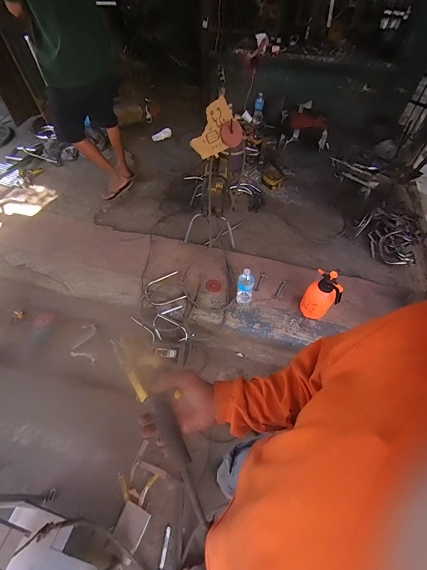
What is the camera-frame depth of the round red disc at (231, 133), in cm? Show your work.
Edges: (232, 118), (232, 148)
Actual span parallel to the image plane ≈ 14.7 cm
Apparent span = 148 - 118 = 30 px
Focal length ≈ 290 px
Distance from the camera = focal length * actual span / apparent span = 290 * 14.7 / 30 = 142.1 cm
